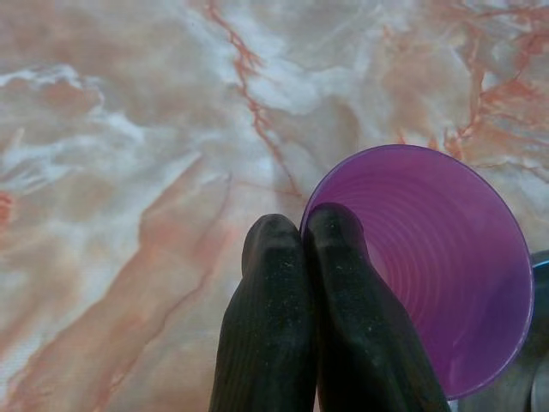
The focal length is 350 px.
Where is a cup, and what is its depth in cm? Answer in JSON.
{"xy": [446, 282], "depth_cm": 13.5}
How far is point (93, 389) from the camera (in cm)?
15.0
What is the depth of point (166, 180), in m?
0.206
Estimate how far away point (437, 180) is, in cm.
12.8
